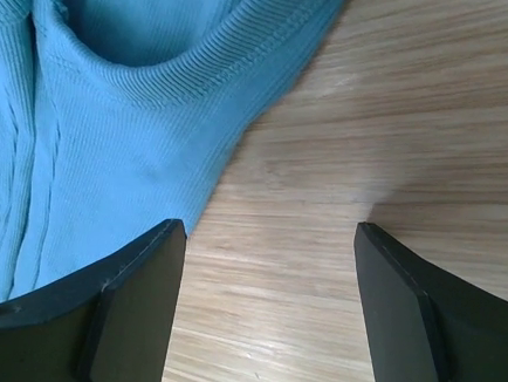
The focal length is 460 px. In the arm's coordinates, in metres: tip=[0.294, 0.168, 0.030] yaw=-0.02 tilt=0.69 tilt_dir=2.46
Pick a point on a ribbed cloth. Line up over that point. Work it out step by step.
Ribbed cloth: at (108, 35)
Going straight down, the gripper lands at: (296, 206)
Gap right in the picture ~ -0.075 m
Gap up in the picture ~ 0.054 m
Picture right, in the arm's axes = (cos(yaw), sin(yaw)) = (cos(-0.02), sin(-0.02)) = (1.000, -0.020)
Picture up, in the arm's axes = (-sin(yaw), cos(yaw)) = (0.020, 1.000)
Move = gap right * picture right + gap up * picture up = -0.075 * (1.000, -0.020) + 0.054 * (0.020, 1.000) = (-0.074, 0.056) m
Target = tip + move = (0.294, 0.168) + (-0.074, 0.056) = (0.220, 0.224) m
Distance to move = sqrt((-0.074)**2 + 0.056**2) = 0.093 m
Already lined up (within 0.02 m)? 0.093 >= 0.02, so no
